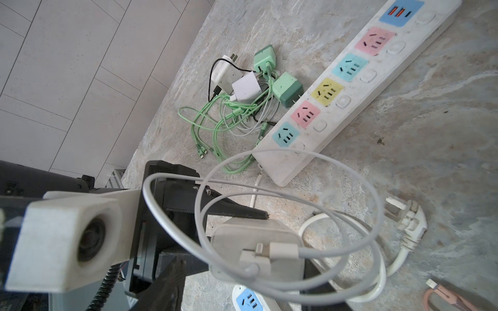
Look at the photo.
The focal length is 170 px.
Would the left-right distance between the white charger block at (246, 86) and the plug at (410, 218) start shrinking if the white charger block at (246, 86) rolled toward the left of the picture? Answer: No.
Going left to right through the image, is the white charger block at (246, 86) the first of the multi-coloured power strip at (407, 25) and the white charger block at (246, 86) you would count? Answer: Yes.
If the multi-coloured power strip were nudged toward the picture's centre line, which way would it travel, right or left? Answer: Left.
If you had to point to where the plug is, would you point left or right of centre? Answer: Right.
